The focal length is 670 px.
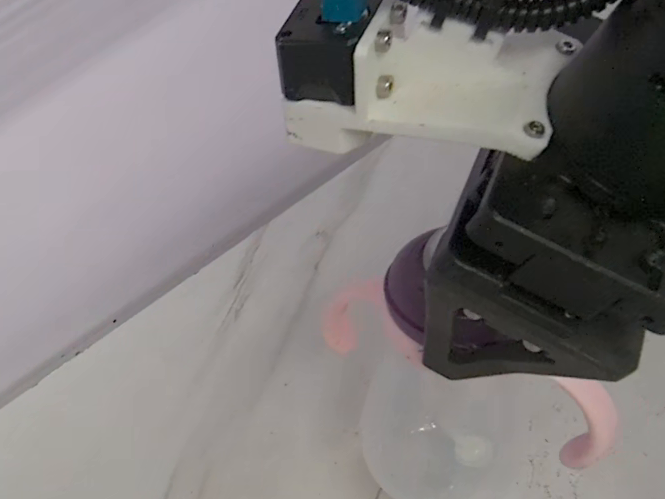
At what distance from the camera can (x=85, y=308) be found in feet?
1.900

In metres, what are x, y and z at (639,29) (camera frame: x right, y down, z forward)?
(0.070, -0.051, 0.214)

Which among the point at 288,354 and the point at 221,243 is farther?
the point at 221,243

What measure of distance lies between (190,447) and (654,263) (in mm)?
318

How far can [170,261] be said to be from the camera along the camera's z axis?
62.5 cm

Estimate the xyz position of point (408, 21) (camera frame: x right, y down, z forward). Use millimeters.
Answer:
(20, -69, 252)

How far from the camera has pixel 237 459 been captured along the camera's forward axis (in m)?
0.459

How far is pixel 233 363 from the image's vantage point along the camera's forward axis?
523mm

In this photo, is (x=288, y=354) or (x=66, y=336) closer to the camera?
(x=288, y=354)

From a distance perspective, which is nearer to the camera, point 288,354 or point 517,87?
point 517,87

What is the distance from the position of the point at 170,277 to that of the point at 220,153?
4.59 inches

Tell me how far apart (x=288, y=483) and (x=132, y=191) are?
26.9 cm

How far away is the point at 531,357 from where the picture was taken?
0.935 ft

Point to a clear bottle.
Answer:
(441, 451)

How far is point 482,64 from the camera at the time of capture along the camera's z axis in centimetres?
24.8

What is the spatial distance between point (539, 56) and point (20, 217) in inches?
15.70

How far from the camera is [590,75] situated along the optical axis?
23.0 centimetres

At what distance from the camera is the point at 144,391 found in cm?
51.3
